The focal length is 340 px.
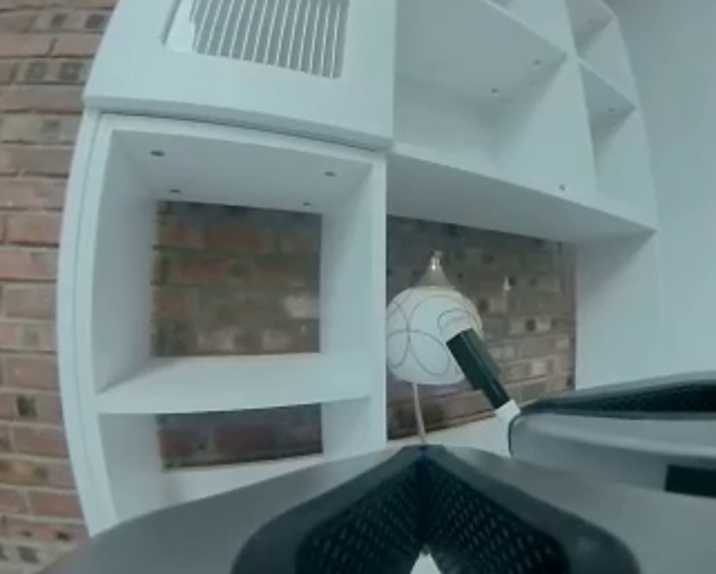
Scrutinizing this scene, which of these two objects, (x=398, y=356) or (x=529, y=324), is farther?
(x=529, y=324)

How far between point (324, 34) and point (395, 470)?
0.40 m

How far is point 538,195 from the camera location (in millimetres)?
454

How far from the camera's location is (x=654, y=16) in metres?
0.52

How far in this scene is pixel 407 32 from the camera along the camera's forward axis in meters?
0.51

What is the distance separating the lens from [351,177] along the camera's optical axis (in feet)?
1.27

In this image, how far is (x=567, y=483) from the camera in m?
0.07

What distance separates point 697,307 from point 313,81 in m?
0.82

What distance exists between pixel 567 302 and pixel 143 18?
1.08m

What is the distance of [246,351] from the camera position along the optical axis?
1.915 ft

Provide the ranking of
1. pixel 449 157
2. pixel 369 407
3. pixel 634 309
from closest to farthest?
pixel 369 407 → pixel 449 157 → pixel 634 309

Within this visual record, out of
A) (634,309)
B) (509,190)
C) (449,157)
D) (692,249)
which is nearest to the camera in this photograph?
(449,157)

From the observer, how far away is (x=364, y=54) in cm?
32.6

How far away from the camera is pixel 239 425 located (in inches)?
22.56

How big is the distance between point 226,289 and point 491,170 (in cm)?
46.3

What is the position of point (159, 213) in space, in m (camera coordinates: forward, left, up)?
(0.540, 0.340, 0.122)

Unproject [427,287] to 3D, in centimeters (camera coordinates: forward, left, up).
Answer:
(40.4, -8.4, 0.0)

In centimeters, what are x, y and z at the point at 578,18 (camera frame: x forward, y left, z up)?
(63.8, -56.9, 73.6)

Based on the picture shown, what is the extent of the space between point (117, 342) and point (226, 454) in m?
0.34

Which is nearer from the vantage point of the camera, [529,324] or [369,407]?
[369,407]

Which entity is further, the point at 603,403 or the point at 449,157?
the point at 449,157

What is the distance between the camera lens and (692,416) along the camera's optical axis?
0.215ft

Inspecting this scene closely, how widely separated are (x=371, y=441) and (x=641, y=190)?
0.80 metres
